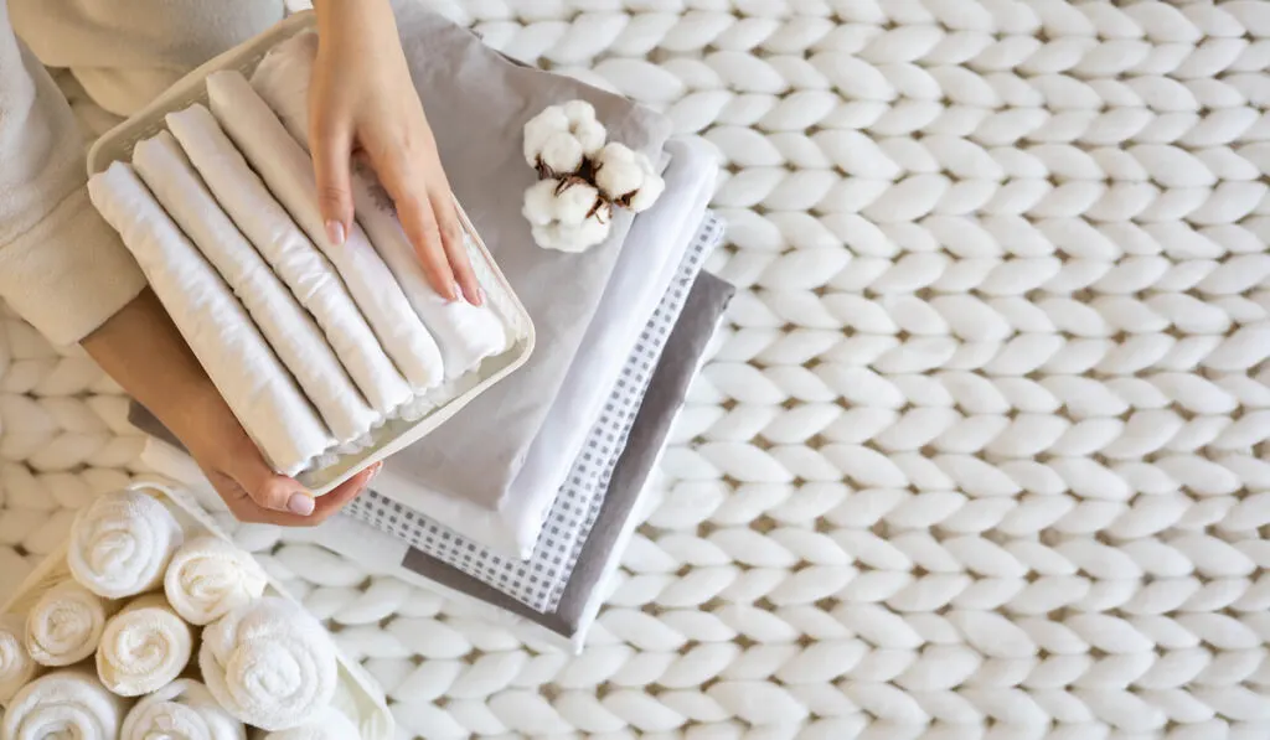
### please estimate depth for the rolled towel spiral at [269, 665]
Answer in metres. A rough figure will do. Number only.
0.90

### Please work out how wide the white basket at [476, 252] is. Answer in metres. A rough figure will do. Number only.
0.18

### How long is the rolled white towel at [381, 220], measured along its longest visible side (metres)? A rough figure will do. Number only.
0.21

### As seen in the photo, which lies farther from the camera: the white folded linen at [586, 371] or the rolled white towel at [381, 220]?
white folded linen

